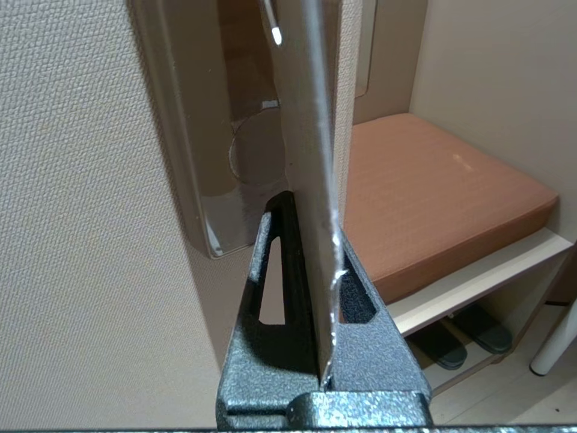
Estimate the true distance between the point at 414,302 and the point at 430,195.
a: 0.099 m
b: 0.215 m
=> b
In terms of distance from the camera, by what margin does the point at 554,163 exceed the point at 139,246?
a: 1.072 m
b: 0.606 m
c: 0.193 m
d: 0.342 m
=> b
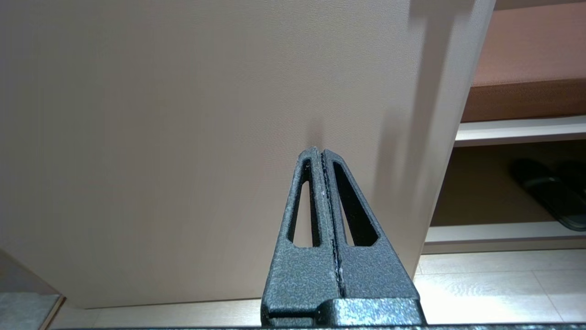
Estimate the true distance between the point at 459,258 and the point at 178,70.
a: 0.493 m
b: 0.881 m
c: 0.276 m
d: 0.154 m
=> b
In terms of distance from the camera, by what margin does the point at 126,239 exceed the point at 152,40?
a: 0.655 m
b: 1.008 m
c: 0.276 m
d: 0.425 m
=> c
